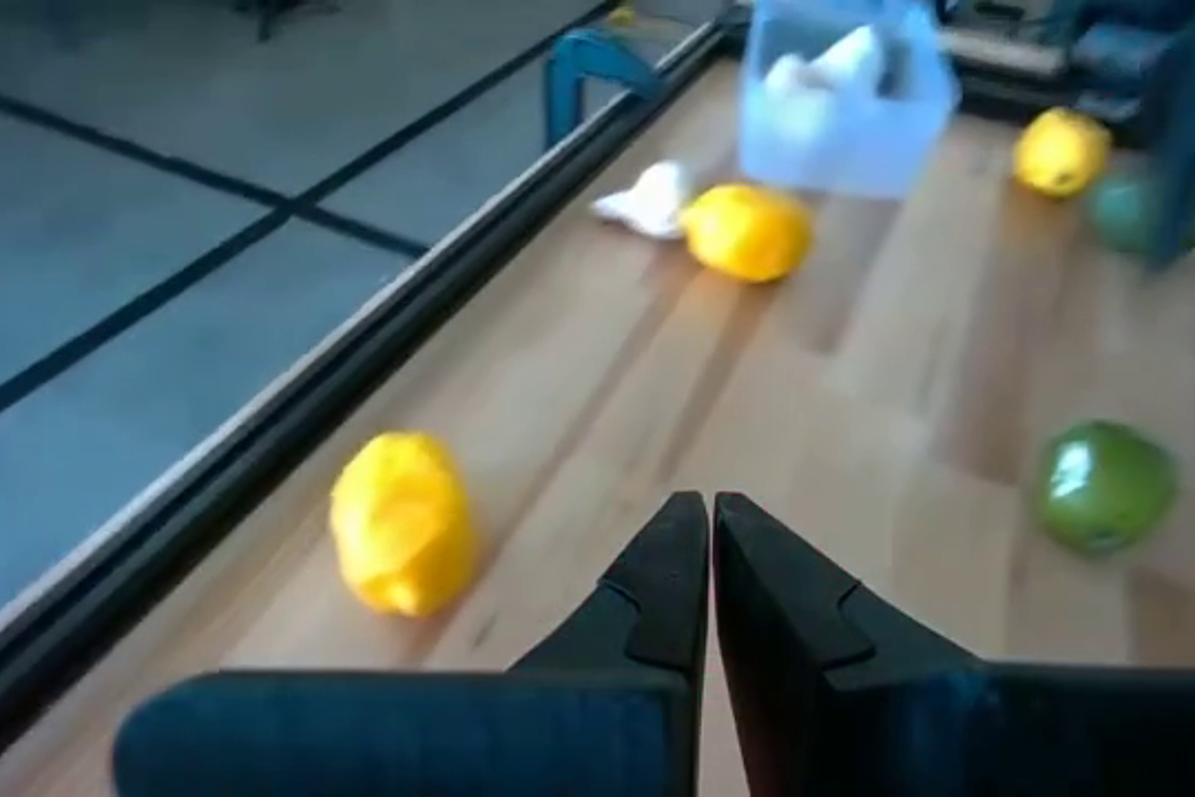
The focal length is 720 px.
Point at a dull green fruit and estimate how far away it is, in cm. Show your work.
Location: (1109, 488)
Edge pixels: (1066, 544), (1137, 432)
Span in the image = √((1137 - 1066)² + (544 - 432)²) = 133 px
Physical span ≈ 5.0 cm
Depth = focal length × physical span / span in the image = 720 × 5.0 / 133 = 27.1 cm
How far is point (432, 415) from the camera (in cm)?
31.5
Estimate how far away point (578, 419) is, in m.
0.32
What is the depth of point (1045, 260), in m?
0.43
